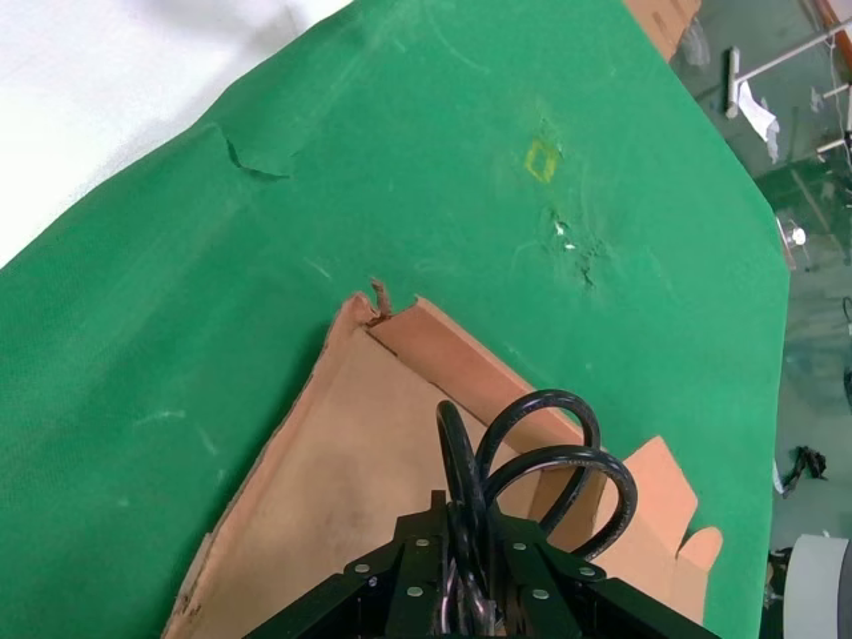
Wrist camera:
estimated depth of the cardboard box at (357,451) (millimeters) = 299
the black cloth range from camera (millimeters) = 2509
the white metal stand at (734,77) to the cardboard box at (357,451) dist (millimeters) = 3495
